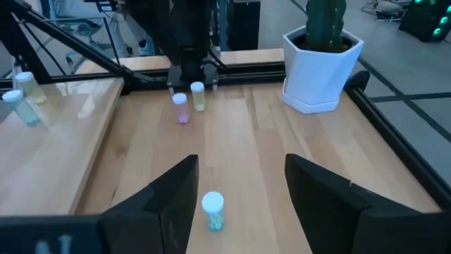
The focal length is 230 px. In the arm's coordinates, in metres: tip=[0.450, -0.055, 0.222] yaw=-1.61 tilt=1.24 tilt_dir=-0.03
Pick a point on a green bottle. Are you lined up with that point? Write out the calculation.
Green bottle: pixel (212, 211)
Going straight down, the gripper lands: below the image
Gap right in the image ~ -0.032 m
Gap up in the image ~ 0.072 m
Image right, in the arm's axes = (cos(yaw), sin(yaw)) = (cos(-1.61), sin(-1.61)) = (-0.039, -0.999)
Image up, in the arm's axes = (-sin(yaw), cos(yaw)) = (0.999, -0.039)
Move = gap right * image right + gap up * image up = -0.032 * (-0.039, -0.999) + 0.072 * (0.999, -0.039) = (0.073, 0.029) m
New position = tip + move = (0.450, -0.055) + (0.073, 0.029) = (0.523, -0.026) m
Length of the move = sqrt(0.073**2 + 0.029**2) = 0.079 m
Lined up (within 0.02 m)? 0.079 >= 0.02, so no
